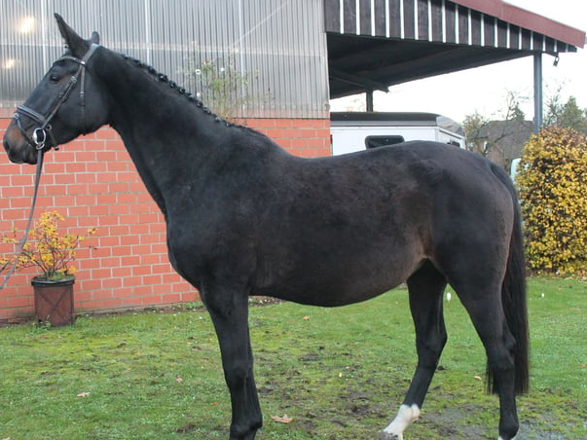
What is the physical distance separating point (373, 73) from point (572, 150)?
5.45 meters

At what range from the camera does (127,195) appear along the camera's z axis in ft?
23.3

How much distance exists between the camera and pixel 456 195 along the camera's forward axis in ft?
9.90

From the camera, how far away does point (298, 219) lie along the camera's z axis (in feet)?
9.61

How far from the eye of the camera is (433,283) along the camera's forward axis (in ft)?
11.5

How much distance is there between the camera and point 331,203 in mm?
2959

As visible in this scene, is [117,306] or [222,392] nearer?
[222,392]

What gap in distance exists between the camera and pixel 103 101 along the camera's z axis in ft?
9.64

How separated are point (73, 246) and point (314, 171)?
4345 millimetres

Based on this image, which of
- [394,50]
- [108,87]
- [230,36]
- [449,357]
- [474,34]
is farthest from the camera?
[394,50]

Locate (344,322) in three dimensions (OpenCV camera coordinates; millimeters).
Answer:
(585, 1194, 6415)

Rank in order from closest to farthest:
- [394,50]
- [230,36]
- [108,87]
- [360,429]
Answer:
1. [108,87]
2. [360,429]
3. [230,36]
4. [394,50]

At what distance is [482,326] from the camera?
9.98 ft

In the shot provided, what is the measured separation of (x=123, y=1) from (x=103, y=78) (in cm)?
465

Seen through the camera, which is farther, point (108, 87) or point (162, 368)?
point (162, 368)

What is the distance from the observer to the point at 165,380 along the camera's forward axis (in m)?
4.45

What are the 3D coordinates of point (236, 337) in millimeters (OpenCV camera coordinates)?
(-304, 620, 2886)

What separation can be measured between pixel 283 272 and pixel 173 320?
13.0 ft

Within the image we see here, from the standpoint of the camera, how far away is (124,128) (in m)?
3.03

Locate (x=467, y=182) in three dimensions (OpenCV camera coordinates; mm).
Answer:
(941, -202, 3040)

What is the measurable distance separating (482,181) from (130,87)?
1983mm

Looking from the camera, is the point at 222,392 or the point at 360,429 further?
the point at 222,392

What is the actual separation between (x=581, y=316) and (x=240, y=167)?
204 inches
